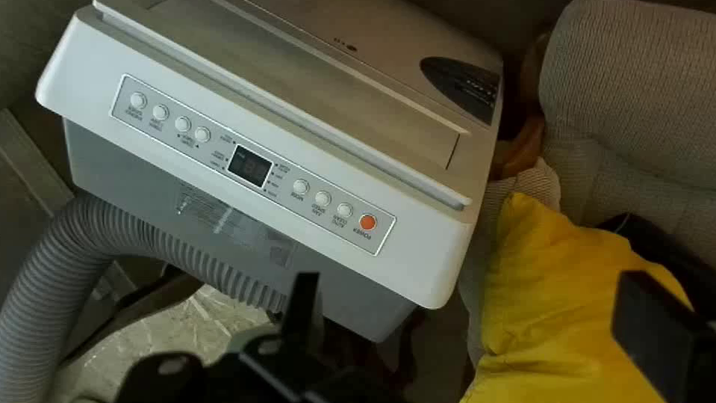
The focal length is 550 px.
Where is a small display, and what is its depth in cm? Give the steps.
Location: (249, 165)
Opposite edges: (232, 158), (266, 175)
Size in pixels = sqrt((266 - 232)^2 + (175 - 158)^2) = 38 px
True size ≈ 3.9 cm
Depth = focal length * true size / size in pixels = 550 * 3.9 / 38 = 56.4 cm
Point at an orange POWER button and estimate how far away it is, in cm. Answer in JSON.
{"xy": [367, 222], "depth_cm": 56.5}
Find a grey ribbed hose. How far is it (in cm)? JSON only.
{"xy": [29, 351], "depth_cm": 106.1}
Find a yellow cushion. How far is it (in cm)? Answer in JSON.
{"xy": [559, 306], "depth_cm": 64.7}
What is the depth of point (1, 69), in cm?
77.6
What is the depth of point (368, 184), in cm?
54.9
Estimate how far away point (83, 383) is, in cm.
117.3
